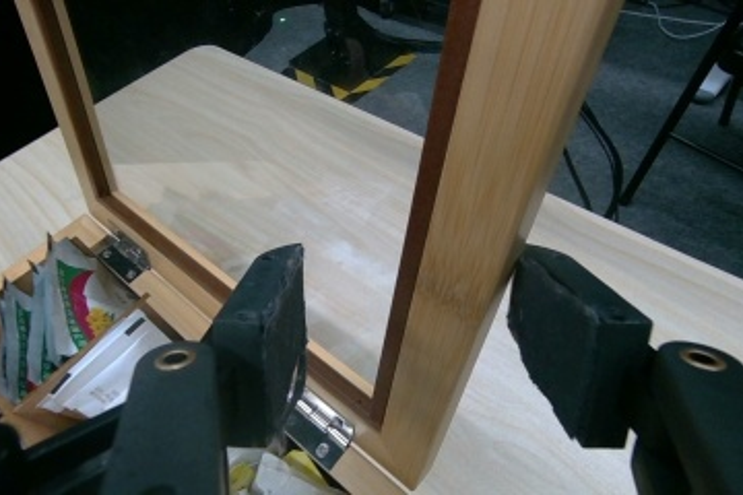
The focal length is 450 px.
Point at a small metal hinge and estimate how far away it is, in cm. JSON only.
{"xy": [318, 427], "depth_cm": 17.0}
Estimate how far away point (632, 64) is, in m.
1.396
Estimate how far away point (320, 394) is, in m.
0.168
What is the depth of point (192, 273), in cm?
20.2
